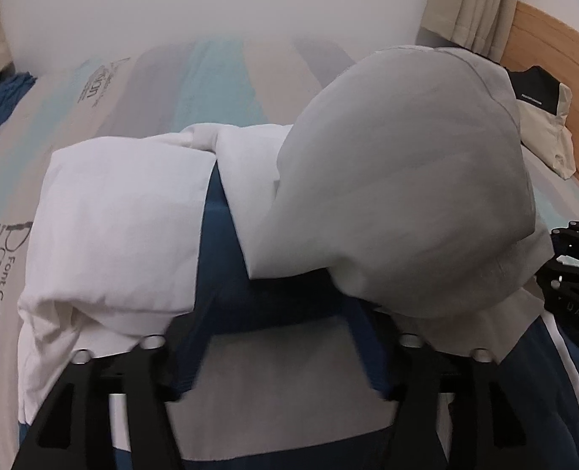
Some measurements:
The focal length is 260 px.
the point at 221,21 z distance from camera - 60.7 cm
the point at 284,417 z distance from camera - 12.4 cm
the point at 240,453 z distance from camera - 10.6 cm
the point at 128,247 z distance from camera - 12.0 cm
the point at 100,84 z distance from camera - 42.9 cm
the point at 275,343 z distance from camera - 15.2 cm
